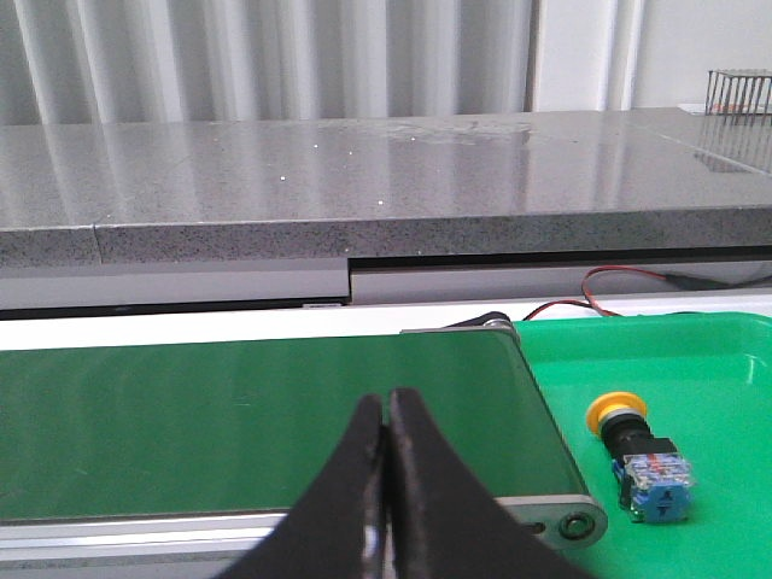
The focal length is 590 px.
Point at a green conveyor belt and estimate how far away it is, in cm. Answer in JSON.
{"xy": [253, 423], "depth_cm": 31.8}
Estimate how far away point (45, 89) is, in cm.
99.1
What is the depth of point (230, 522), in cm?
26.1
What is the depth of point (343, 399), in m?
0.336
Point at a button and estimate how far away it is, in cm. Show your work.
Location: (639, 454)
Opposite edges: (616, 392), (670, 523)
Apparent span = sqrt((670 - 616)**2 + (523 - 392)**2) = 142 px
Real span ~ 8.1 cm
Distance = focal length * real span / apparent span = 590 * 8.1 / 142 = 33.7 cm
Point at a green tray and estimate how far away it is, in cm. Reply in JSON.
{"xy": [700, 361], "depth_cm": 47.7}
